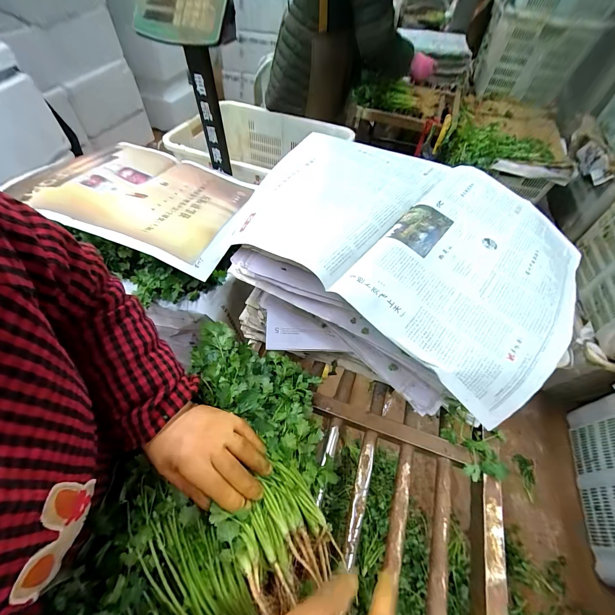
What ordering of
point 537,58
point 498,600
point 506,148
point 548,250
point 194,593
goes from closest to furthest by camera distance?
point 194,593
point 498,600
point 548,250
point 506,148
point 537,58

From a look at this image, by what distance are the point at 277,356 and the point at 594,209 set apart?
5.806 feet

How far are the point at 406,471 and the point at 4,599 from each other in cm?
43.3

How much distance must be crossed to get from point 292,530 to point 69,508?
0.23 meters

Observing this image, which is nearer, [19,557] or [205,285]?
[19,557]

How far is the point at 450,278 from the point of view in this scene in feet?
1.23

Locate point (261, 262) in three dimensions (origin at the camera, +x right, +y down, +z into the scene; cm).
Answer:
(-7.2, -7.1, 44.3)

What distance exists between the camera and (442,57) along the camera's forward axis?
1.37m

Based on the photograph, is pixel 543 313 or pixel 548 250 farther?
pixel 548 250

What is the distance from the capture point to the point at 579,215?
56.30 inches

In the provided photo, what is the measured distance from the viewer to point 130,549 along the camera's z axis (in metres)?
0.31

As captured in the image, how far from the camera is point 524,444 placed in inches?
49.39

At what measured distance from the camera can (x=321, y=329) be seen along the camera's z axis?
0.50m

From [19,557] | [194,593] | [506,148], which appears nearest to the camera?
[19,557]

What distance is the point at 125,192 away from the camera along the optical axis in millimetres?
638

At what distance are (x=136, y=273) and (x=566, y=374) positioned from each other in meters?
1.66

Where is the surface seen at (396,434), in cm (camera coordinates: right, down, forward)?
(14.4, 20.5, 45.5)

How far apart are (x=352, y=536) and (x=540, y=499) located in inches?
50.20

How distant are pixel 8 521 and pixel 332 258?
1.120 ft

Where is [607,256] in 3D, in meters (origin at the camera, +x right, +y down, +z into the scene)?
(1.264, -0.216, 1.187)

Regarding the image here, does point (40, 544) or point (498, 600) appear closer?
point (40, 544)

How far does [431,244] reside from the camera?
394 mm

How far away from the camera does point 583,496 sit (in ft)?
3.68
